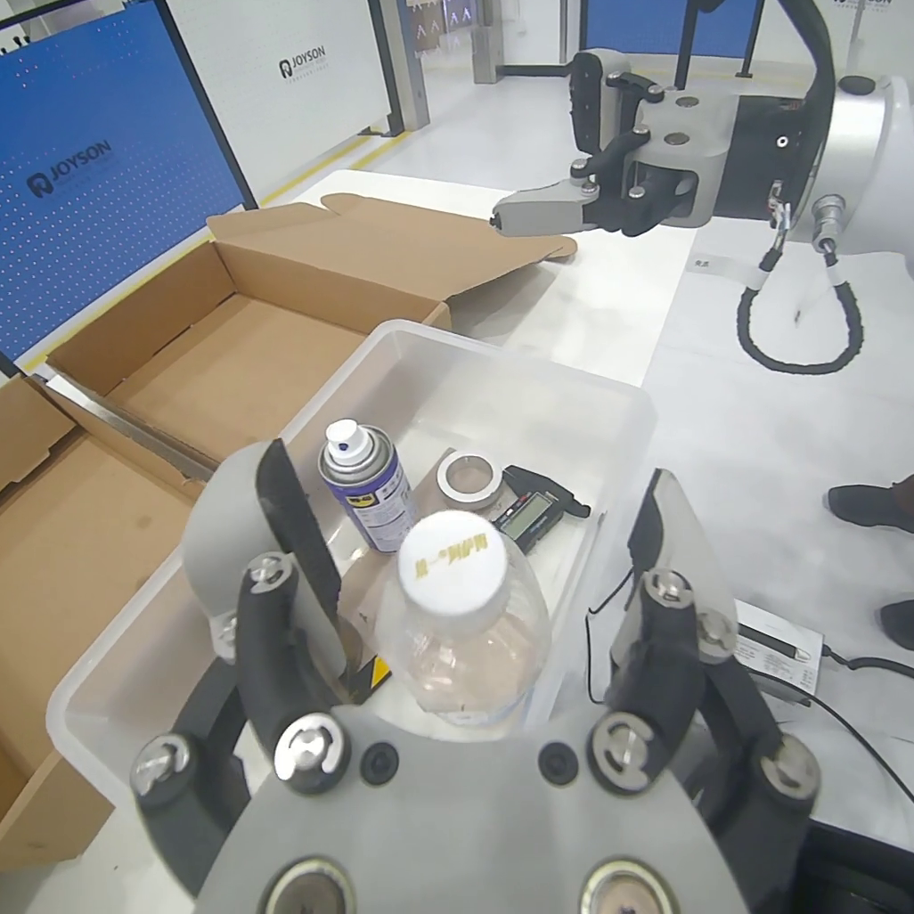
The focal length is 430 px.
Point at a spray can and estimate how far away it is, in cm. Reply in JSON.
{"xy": [360, 468], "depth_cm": 23.2}
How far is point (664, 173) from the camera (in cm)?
20.1
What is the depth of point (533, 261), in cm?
40.9
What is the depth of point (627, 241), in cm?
52.4
